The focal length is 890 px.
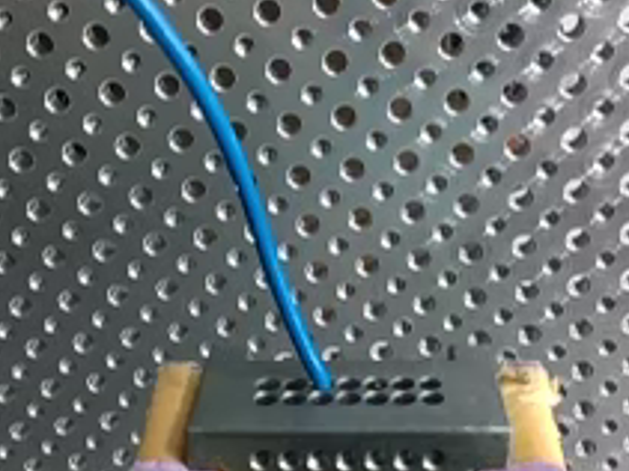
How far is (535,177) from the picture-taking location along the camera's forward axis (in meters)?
0.33

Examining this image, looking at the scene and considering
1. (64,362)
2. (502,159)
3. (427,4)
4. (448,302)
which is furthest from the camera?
(64,362)

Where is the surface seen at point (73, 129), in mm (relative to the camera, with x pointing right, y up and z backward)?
(-87, 38, -327)

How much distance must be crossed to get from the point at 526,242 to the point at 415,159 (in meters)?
0.06

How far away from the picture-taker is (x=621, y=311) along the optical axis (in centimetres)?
34.9

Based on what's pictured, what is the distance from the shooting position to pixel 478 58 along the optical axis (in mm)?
309

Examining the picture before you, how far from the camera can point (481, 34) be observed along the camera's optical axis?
30.5cm

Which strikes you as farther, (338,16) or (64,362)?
(64,362)

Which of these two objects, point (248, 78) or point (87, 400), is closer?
point (248, 78)

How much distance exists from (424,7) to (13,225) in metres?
0.17

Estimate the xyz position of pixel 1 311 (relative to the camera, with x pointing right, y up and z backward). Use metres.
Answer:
(-0.125, -0.031, -0.363)

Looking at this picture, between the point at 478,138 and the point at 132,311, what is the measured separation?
0.15 meters

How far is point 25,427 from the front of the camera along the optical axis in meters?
0.39

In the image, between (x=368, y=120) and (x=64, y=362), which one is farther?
(x=64, y=362)

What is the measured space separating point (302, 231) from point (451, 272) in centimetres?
6.1

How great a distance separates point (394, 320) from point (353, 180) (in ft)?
0.20

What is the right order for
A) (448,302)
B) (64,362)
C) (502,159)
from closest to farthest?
(502,159)
(448,302)
(64,362)

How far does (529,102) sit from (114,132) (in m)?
0.15

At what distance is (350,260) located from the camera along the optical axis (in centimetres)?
34.5

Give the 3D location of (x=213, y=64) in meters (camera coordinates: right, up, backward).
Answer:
(-0.035, 0.059, -0.314)

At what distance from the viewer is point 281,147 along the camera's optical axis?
1.072 ft

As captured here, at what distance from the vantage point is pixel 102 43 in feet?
1.04

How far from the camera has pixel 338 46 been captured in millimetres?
310
